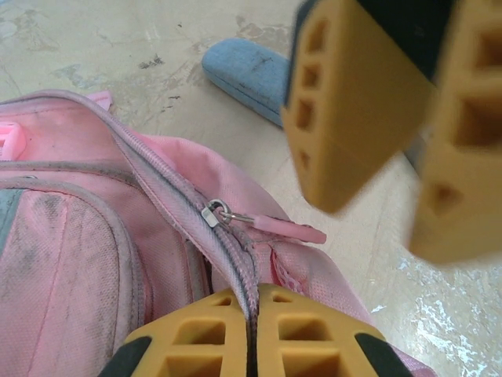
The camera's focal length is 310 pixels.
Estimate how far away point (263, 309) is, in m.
0.07
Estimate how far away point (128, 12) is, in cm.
43.9
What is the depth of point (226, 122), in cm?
30.4
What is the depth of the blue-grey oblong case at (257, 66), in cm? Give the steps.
Real span ≈ 6.5 cm
Edge pixels: (237, 100), (269, 48)
Apparent span = √((269 - 237)² + (100 - 48)²) = 61 px
Depth = focal length × real span / apparent span = 310 × 6.5 / 61 = 33.0 cm
